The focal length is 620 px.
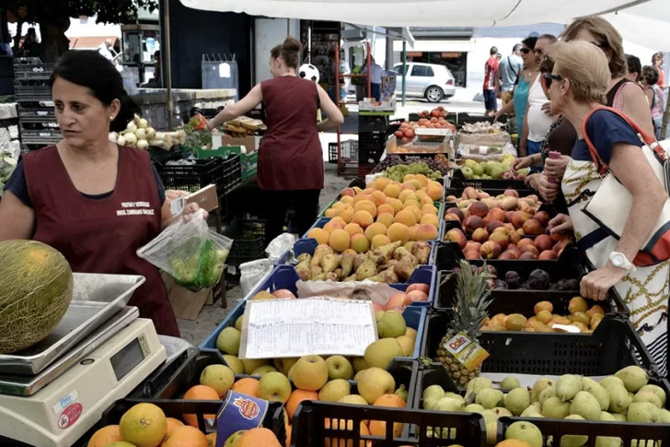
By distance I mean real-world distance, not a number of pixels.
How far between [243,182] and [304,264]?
3.72 m

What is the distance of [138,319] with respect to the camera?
1784mm

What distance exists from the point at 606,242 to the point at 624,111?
2.74 feet

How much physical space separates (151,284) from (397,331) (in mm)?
1037

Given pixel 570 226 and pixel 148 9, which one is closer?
pixel 570 226

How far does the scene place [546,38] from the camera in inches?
231

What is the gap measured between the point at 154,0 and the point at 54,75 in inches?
526

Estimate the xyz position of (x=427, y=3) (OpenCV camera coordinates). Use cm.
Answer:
(92, -219, 618)

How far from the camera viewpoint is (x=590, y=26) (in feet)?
10.6

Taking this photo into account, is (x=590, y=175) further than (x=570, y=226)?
No

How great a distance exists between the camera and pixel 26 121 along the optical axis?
6812 millimetres

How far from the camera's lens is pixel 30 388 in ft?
4.44

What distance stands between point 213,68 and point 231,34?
128cm

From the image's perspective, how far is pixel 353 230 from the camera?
372 centimetres

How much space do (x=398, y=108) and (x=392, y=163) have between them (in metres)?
18.7

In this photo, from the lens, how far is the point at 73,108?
2326 mm

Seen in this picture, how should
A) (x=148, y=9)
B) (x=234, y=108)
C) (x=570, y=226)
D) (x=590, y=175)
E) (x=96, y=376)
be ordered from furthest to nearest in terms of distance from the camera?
(x=148, y=9) > (x=234, y=108) > (x=570, y=226) > (x=590, y=175) > (x=96, y=376)

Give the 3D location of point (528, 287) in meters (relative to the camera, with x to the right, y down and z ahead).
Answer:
(0.95, 0.31, 3.04)

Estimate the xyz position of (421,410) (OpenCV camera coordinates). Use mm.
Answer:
(215, 461, 1530)

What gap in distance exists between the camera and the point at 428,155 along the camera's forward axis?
7.19m

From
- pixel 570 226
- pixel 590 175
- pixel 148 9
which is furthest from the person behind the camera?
pixel 148 9

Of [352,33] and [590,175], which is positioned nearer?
[590,175]

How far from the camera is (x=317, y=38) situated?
1250 centimetres
